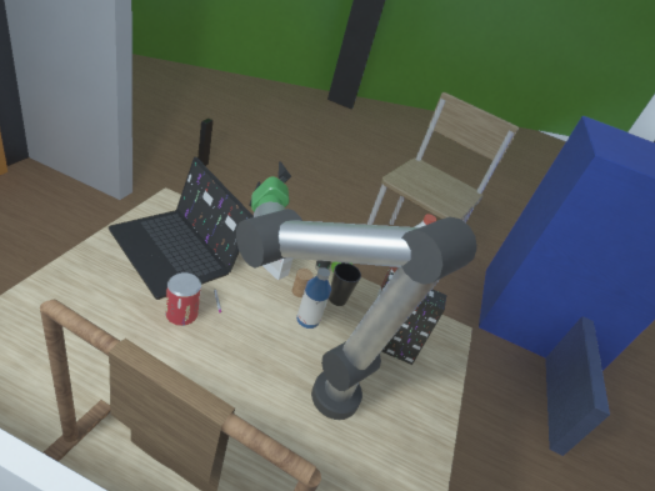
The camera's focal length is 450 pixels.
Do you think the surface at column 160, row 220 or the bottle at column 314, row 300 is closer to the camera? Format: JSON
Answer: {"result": "bottle at column 314, row 300"}
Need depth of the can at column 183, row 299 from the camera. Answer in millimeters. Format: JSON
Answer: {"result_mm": 1027}
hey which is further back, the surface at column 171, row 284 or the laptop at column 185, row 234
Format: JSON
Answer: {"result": "laptop at column 185, row 234"}
